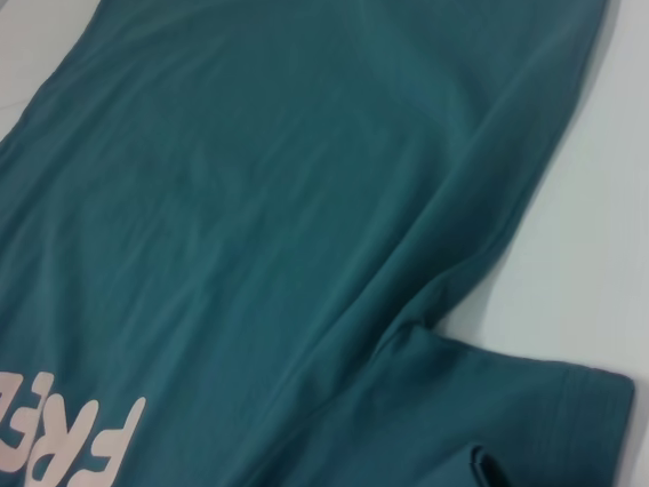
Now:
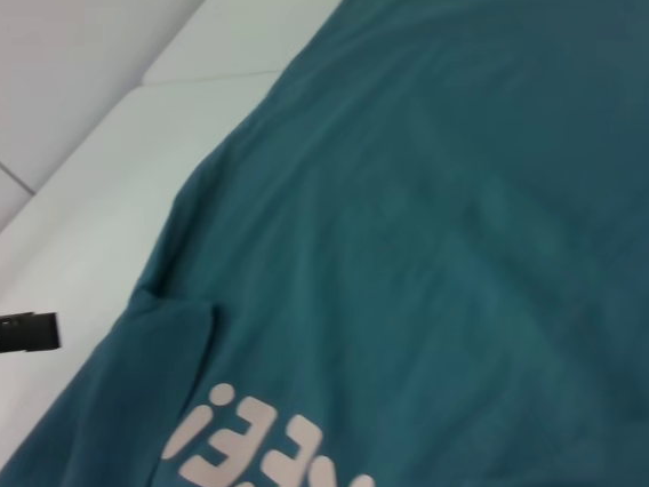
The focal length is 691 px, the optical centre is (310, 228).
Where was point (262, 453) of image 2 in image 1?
[10, 413]
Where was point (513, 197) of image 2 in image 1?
[212, 156]
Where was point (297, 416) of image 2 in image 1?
[39, 373]
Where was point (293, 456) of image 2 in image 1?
[35, 406]
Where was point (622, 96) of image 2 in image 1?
[289, 66]
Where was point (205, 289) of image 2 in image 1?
out of view
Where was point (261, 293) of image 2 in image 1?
[11, 284]
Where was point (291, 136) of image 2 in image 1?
[42, 148]
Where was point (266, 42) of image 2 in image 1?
[23, 75]
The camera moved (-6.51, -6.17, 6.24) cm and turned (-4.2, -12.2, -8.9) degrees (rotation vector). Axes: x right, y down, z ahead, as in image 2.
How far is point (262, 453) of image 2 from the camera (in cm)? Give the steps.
Same point in image 1: (10, 413)
Lens distortion: small
Without the rotation = (10, 413) rotated by (4.2, 12.2, 8.9) degrees = (156, 316)
Parallax in y = 316 - 453 = -137 px
Pixels from centre = 316 - 228 = 88 px
Depth = (focal length * move down - pixels from centre * move ahead) / parallax = (691 * (-6.17) - 88 * 6.24) / (-137) = (-4263.47 - 549.12) / (-137) = -4812.59 / (-137) = 35.1 cm
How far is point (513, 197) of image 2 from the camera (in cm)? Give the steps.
Same point in image 1: (212, 156)
Lens distortion: small
Without the rotation = (212, 156) rotated by (4.2, 12.2, 8.9) degrees = (375, 102)
Parallax in x = 375 - 513 = -138 px
Pixels from centre = 375 - 310 = 65 px
Depth = (focal length * move right - pixels from centre * move ahead) / parallax = (691 * (-6.51) - 65 * 6.24) / (-138) = (-4498.41 - 405.6) / (-138) = -4904.01 / (-138) = 35.5 cm
